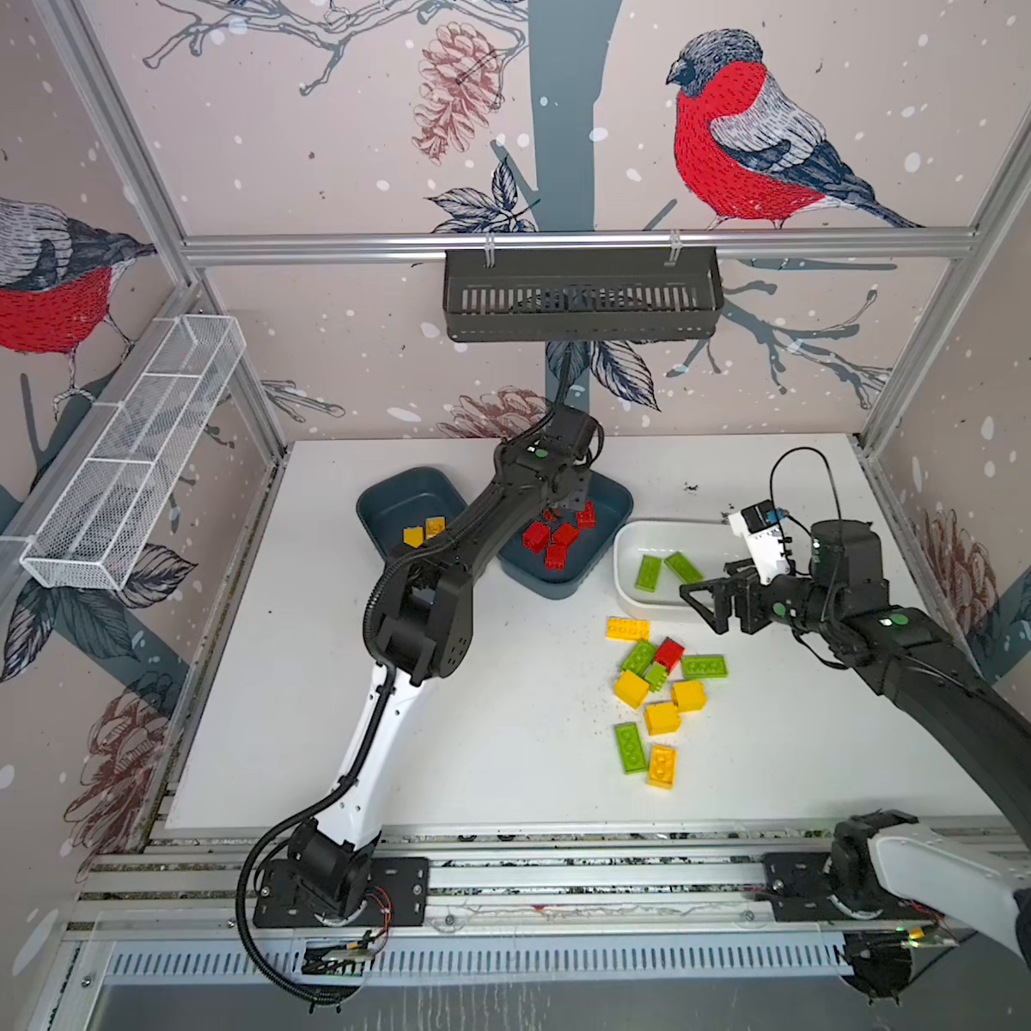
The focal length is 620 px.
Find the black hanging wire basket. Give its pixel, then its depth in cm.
(674, 291), 97.4 cm
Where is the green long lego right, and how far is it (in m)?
(697, 668), 0.935 m
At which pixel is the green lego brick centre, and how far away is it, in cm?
(638, 660), 94.1 cm
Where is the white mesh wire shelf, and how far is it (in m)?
(132, 467), 0.788 m
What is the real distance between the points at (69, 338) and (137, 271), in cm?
17.6
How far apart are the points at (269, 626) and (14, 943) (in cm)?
44.7
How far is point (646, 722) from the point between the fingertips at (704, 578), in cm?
22.6
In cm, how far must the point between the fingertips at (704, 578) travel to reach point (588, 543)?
25.4
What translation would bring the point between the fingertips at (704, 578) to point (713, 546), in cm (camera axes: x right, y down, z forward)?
7.9, -2.2, 24.5
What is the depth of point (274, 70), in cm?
81.7
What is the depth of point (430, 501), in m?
1.145
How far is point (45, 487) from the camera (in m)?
0.694
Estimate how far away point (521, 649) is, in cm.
97.1
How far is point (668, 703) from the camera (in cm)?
88.3
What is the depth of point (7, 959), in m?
0.660
